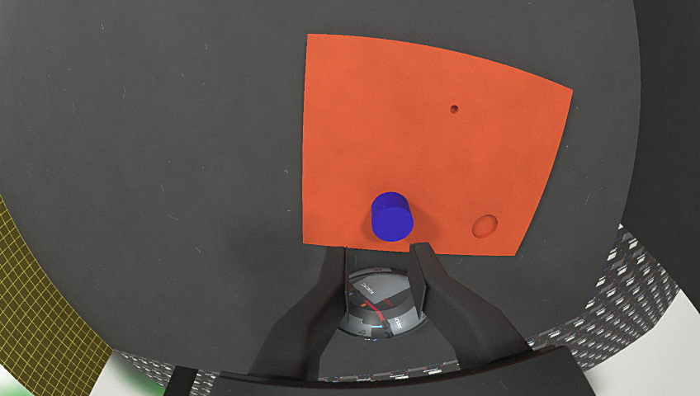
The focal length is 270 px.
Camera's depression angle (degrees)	61 degrees
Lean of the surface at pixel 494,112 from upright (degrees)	90 degrees
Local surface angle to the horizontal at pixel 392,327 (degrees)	59 degrees
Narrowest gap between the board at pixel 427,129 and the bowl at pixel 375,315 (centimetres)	1.4cm
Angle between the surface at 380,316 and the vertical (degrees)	47 degrees
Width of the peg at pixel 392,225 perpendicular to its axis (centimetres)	2.9cm
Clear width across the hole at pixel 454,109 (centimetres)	0.6cm
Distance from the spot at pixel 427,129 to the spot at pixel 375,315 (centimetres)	20.1cm
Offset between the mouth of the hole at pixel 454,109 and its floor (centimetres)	0.4cm
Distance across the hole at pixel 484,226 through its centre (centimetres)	2.5cm
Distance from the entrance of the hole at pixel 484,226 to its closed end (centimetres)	0.5cm
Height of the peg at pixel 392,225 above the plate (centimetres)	2.1cm
